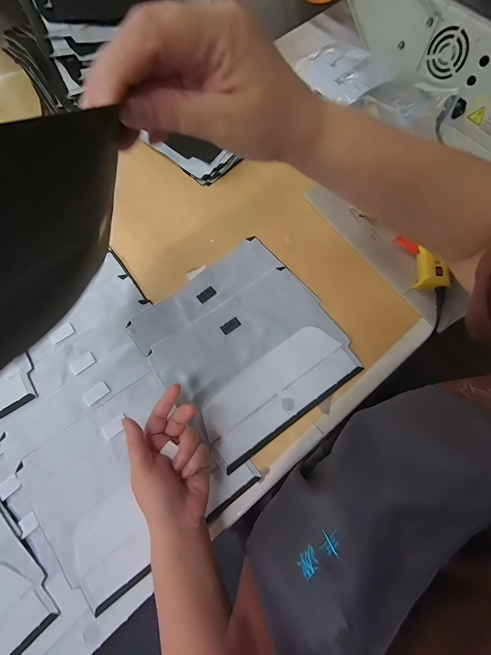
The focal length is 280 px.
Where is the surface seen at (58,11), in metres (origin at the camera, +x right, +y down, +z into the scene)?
(-0.284, -0.480, 0.429)

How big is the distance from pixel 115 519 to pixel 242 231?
17.42 inches

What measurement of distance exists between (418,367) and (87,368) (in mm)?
473

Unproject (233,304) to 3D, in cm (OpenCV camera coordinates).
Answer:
(-1.8, -3.5, 43.3)

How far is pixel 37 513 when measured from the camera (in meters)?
0.346

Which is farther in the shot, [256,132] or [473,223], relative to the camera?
[473,223]

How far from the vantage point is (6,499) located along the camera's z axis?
349 mm

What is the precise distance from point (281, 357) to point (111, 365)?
243 millimetres

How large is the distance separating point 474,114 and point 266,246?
497 millimetres

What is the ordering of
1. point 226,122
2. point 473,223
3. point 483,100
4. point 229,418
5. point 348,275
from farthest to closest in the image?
1. point 483,100
2. point 348,275
3. point 229,418
4. point 473,223
5. point 226,122

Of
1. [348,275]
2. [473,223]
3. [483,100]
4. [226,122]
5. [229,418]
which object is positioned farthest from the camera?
[483,100]

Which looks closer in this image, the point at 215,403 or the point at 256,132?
the point at 256,132

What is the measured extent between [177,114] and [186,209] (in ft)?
1.157

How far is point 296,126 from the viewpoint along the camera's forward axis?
6.97 inches

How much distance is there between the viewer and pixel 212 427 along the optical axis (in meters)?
0.375

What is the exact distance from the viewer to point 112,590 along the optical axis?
0.319 m

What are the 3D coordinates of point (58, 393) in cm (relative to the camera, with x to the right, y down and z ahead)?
(-25.4, 9.0, 38.4)

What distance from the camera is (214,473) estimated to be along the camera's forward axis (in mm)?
365

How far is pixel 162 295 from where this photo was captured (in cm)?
43.8

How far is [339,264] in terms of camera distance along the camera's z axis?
1.475 ft

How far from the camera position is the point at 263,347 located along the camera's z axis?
1.351ft

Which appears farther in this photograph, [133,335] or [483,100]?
[483,100]

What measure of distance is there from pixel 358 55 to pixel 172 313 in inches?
24.82
